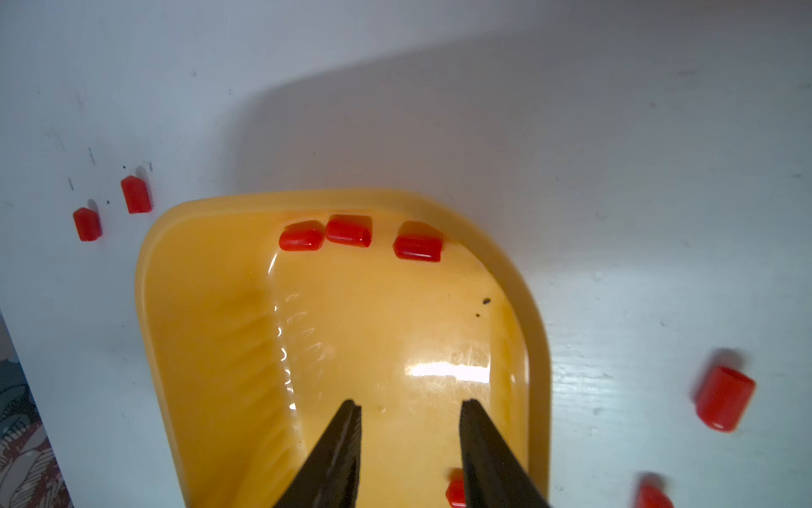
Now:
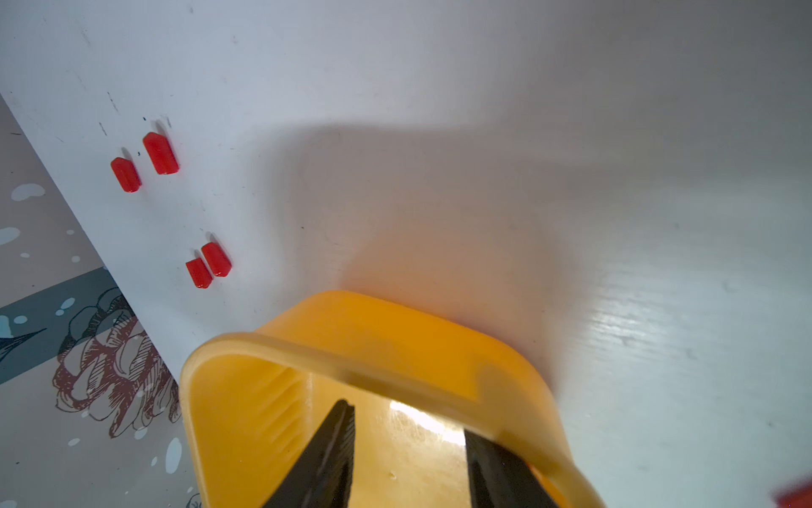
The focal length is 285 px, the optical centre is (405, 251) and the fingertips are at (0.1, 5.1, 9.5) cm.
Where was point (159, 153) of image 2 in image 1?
[132, 194]
